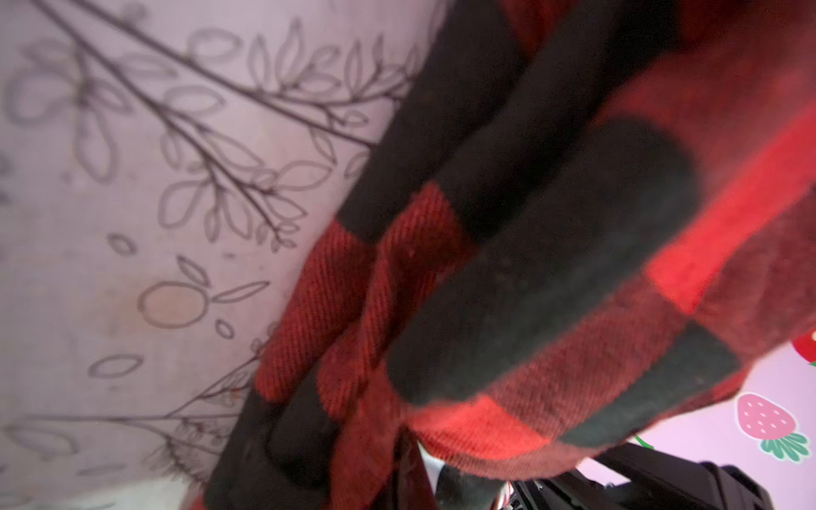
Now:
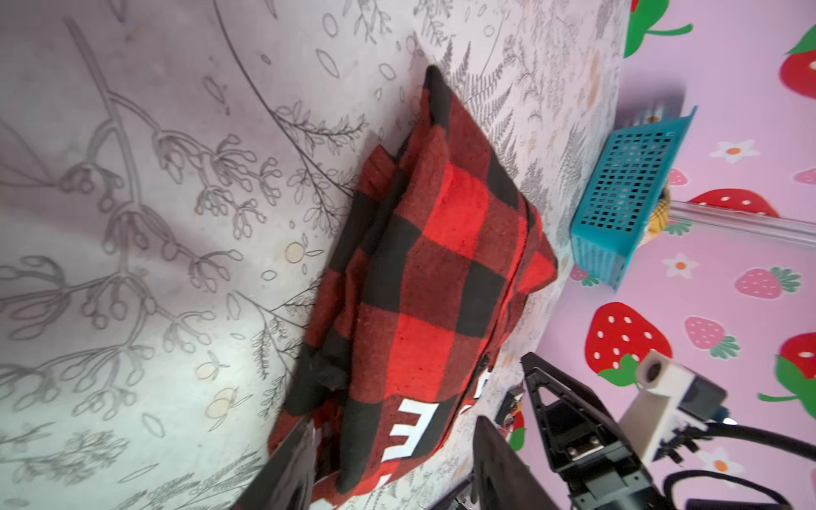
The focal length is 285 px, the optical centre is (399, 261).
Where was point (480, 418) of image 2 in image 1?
moved
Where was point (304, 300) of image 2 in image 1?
[249, 377]
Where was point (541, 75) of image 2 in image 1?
out of view
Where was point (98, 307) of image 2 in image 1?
out of view
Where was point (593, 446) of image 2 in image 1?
out of view
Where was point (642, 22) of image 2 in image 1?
out of view
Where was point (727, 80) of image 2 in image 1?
out of view
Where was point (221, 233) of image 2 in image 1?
out of view
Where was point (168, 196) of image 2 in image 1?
out of view
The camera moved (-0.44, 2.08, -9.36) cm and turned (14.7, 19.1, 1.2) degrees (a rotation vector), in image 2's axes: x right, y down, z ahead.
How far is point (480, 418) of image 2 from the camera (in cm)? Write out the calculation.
Same point in image 1: it moved, so can't triangulate
Depth: about 9.2 cm
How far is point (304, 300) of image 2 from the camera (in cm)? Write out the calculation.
Same point in image 1: (249, 377)
Lens distortion: small
With the camera's turn undone = (249, 377) rotated by (-14.7, -19.1, -1.2) degrees = (47, 543)
Parallax in x = 47 - 304 = -257 px
Pixels from centre = 47 - 399 = -352 px
Depth = (focal length * move right - pixels from centre * move ahead) / parallax = (285 * (-0.44) - (-352) * (-9.36)) / (-257) = (-125.4 - 3294.72) / (-257) = -3420.12 / (-257) = 13.3 cm
